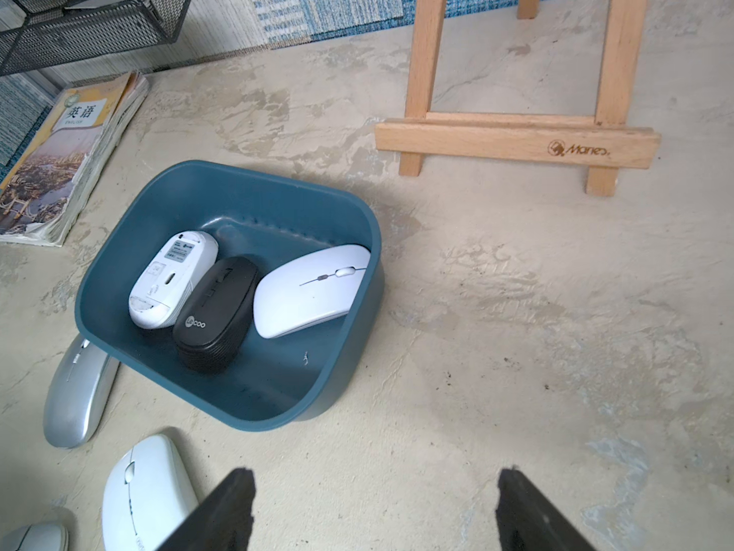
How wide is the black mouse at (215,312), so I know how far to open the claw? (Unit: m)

0.06 m

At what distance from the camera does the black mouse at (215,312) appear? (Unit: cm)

28 cm

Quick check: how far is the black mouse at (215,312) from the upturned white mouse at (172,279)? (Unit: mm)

60 mm

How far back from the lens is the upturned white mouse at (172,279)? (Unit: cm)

31 cm

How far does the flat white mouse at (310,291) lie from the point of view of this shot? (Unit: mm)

270 mm

